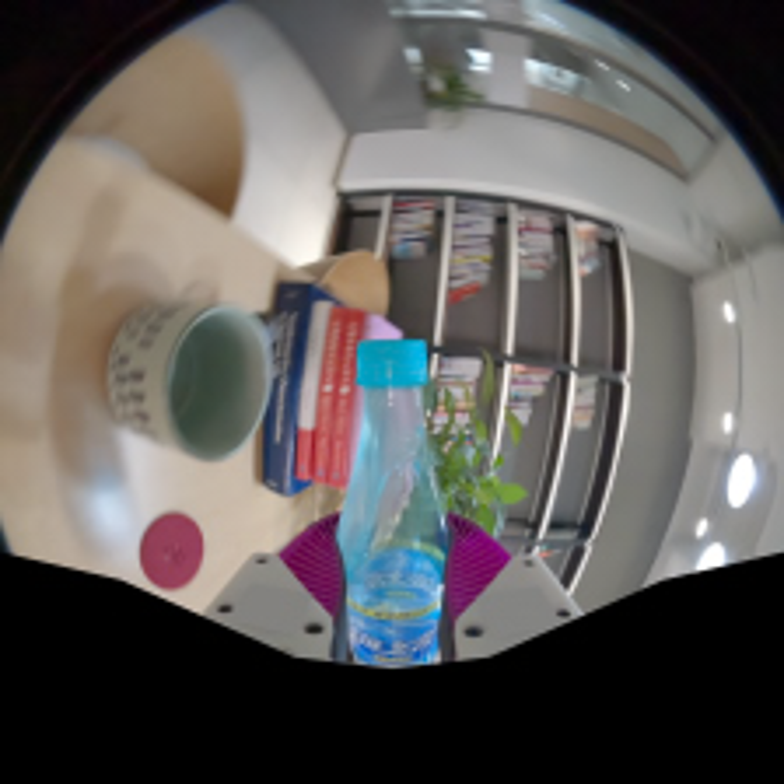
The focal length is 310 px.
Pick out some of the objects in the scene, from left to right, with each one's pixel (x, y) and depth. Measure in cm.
dark pink round coaster: [173, 547], 19.4 cm
green ceramic mug: [194, 379], 21.9 cm
blue book: [292, 309], 32.7 cm
red book: [320, 313], 33.0 cm
red book: [330, 365], 33.3 cm
red book: [341, 463], 33.8 cm
gray bookshelf: [572, 323], 160.6 cm

